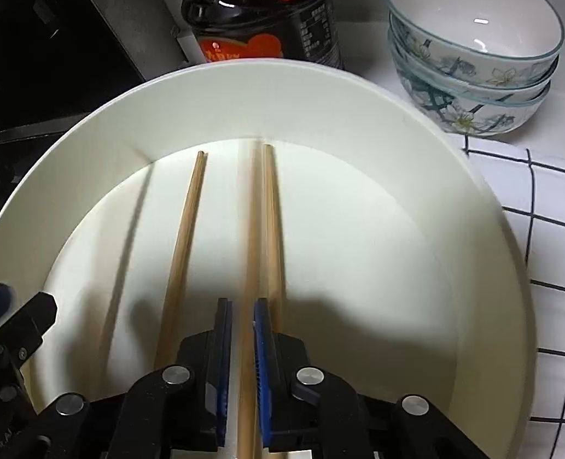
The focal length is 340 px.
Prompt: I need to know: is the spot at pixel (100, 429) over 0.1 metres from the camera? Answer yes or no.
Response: no

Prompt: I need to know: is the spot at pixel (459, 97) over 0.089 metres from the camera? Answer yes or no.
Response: yes

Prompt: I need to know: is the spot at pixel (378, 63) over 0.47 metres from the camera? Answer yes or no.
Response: no

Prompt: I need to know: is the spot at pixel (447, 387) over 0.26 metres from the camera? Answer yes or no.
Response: no

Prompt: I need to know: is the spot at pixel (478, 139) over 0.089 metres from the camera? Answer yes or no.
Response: yes

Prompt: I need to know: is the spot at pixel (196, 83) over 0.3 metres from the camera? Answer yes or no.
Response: no

